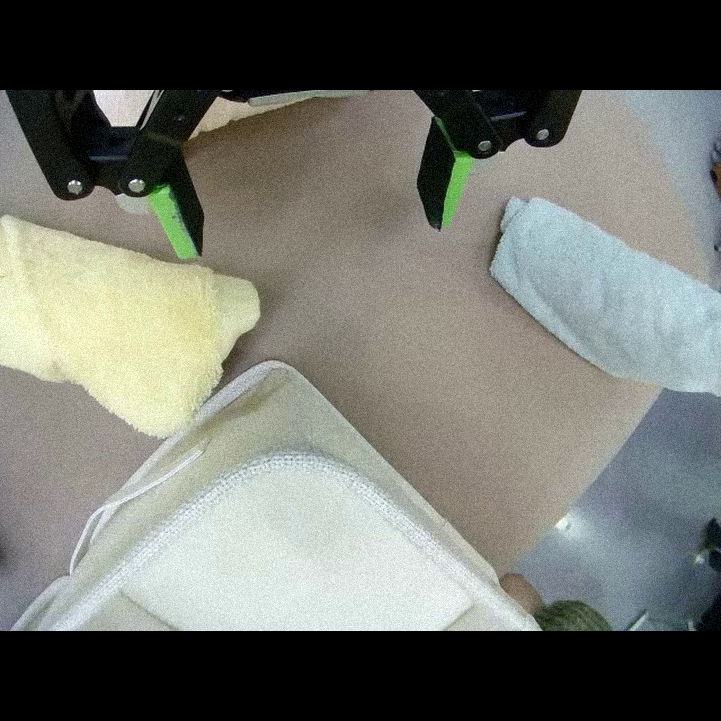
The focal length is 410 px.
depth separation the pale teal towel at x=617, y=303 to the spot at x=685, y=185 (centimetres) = 11
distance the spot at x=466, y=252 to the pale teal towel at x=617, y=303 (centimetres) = 11
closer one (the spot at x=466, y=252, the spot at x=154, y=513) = spot at x=154, y=513
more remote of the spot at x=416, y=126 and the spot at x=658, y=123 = spot at x=658, y=123
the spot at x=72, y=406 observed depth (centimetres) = 21
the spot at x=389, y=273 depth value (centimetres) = 25
